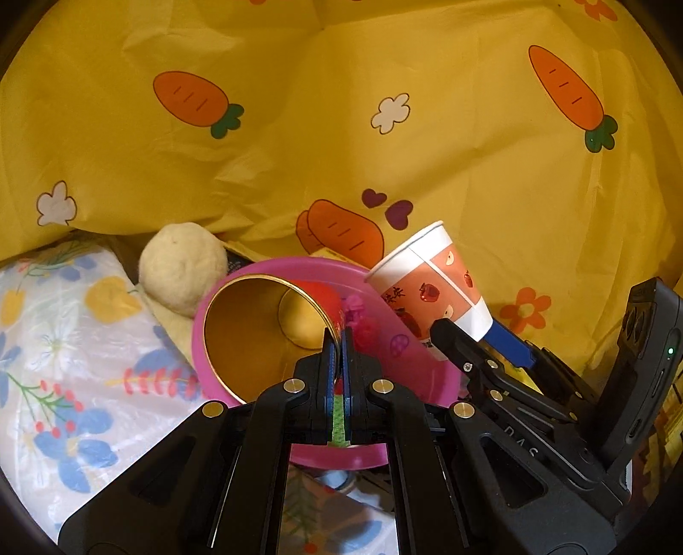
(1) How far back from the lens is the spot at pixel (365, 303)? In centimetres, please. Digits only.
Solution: 32.5
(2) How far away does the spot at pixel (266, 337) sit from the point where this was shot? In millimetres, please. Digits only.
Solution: 160
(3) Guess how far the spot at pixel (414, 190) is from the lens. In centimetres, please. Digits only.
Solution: 34.7
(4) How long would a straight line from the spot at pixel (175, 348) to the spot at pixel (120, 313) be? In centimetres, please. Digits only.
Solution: 8.0
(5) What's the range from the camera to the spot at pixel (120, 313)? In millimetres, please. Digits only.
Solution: 213
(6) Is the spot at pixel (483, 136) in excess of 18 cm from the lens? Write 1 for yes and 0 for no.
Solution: 1
